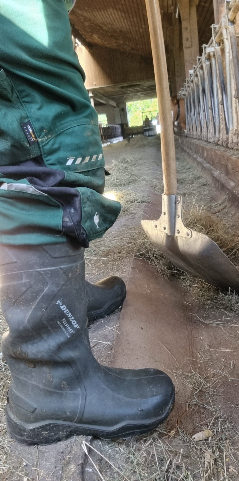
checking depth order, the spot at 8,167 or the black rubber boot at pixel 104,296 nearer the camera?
The spot at 8,167 is in front.
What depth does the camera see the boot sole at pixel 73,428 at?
Its depth is about 36.8 inches.
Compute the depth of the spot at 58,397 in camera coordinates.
Roughly 36.8 inches from the viewpoint.
